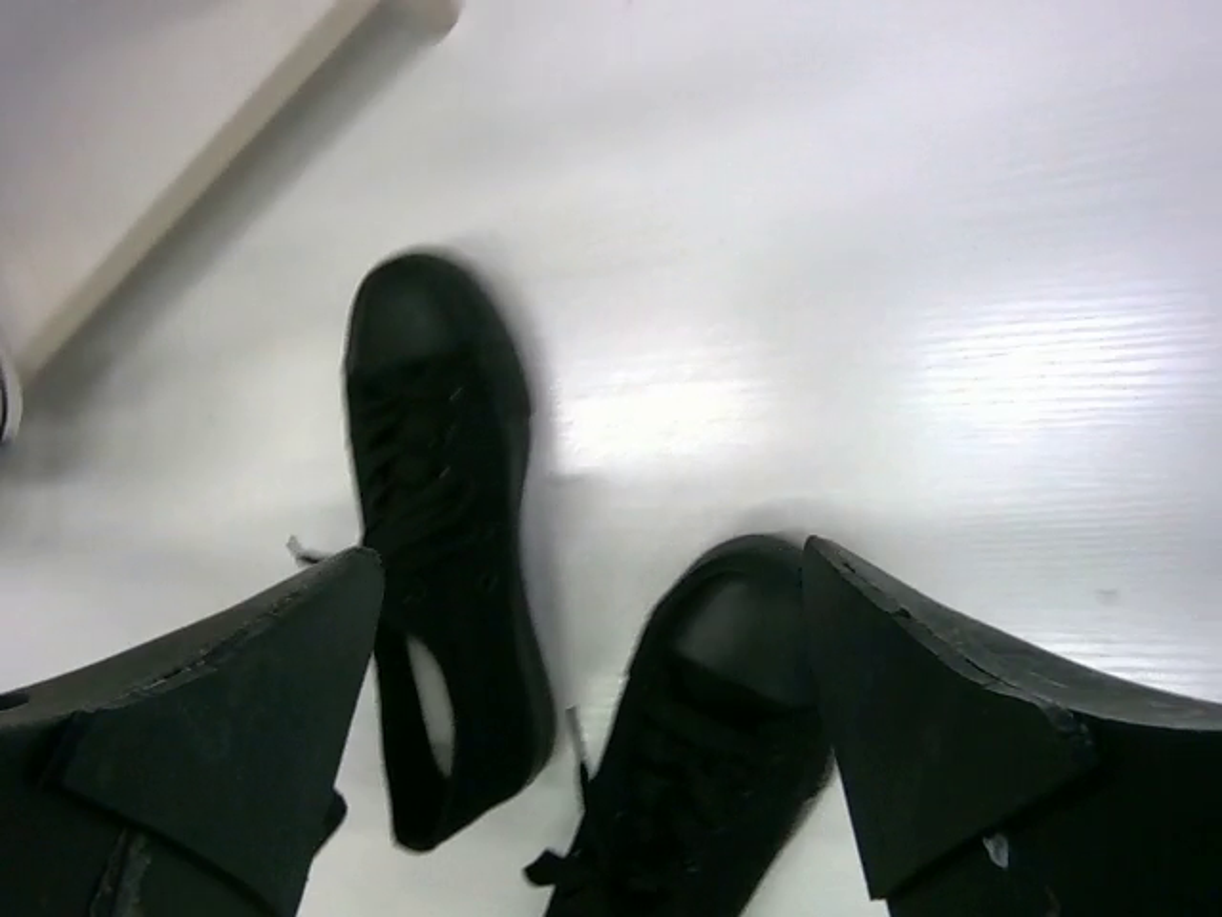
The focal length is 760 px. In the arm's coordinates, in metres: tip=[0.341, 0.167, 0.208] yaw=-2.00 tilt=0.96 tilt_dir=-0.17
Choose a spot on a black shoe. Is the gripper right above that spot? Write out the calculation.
Black shoe: at (440, 396)
Going straight down, the gripper lands at: (750, 524)
Error right in the picture ≈ -0.127 m
Error up in the picture ≈ 0.057 m
Picture right, in the arm's axes = (cos(yaw), sin(yaw)) = (cos(-2.00), sin(-2.00)) = (-0.416, -0.909)
Picture up, in the arm's axes = (-sin(yaw), cos(yaw)) = (0.909, -0.416)
Move = error right × picture right + error up × picture up = -0.127 × (-0.416, -0.909) + 0.057 × (0.909, -0.416) = (0.105, 0.092) m
New position = tip + move = (0.341, 0.167) + (0.105, 0.092) = (0.446, 0.259) m
Distance to move = √(0.105² + 0.092²) = 0.140 m
Lined up (within 0.02 m)? 0.140 ≥ 0.02, so no
